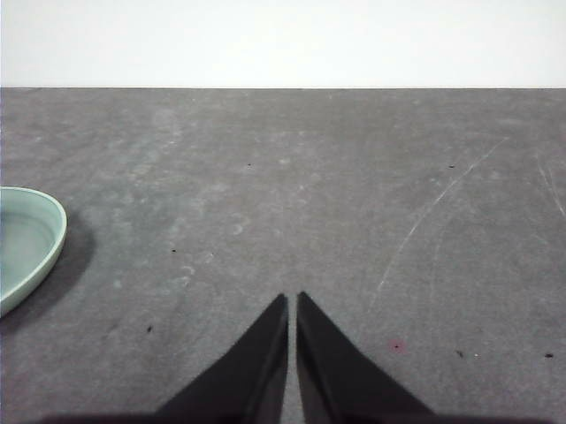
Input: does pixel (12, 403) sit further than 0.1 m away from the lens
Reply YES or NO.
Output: YES
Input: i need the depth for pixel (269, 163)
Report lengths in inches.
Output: 18 in
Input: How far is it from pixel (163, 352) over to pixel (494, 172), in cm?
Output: 37 cm
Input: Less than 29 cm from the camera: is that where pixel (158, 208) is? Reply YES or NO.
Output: NO
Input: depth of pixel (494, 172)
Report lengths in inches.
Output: 17 in
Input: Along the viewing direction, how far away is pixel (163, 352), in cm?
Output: 25 cm
